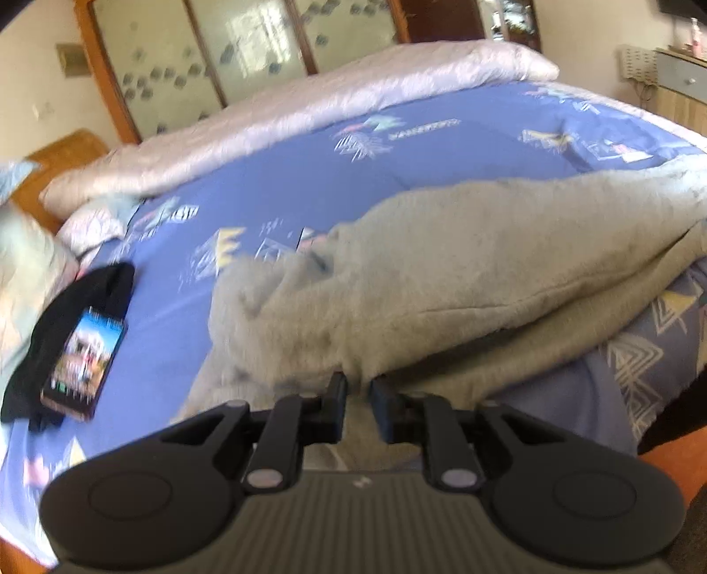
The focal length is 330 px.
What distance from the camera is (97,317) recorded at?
37.7 centimetres

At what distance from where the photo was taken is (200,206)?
0.650 meters

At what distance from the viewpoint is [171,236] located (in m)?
0.583

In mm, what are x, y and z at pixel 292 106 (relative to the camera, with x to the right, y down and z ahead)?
(-233, -645, 934)

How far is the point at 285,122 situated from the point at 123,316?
713mm

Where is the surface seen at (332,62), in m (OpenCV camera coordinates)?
(-0.223, -1.718, 1.905)

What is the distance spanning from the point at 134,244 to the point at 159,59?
198.1 cm

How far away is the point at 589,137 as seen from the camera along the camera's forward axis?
1.564ft

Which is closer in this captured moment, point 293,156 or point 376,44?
point 293,156

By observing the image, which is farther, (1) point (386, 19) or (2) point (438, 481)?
(1) point (386, 19)

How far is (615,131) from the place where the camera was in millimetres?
484

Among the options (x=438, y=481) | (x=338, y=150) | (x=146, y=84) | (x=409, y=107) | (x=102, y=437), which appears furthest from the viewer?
(x=146, y=84)

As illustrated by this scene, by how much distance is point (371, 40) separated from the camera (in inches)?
72.63

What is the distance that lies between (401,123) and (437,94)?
0.295 m

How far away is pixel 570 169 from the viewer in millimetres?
399

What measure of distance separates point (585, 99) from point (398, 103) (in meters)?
0.584

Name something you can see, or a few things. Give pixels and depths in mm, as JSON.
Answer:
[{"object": "blue patterned bed cover", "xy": [398, 177], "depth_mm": 491}, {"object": "lit phone", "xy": [84, 362], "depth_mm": 322}, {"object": "black cloth", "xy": [89, 292], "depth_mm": 404}, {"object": "pale rolled quilt", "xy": [309, 106], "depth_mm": 860}]

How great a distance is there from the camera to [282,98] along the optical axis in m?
1.133
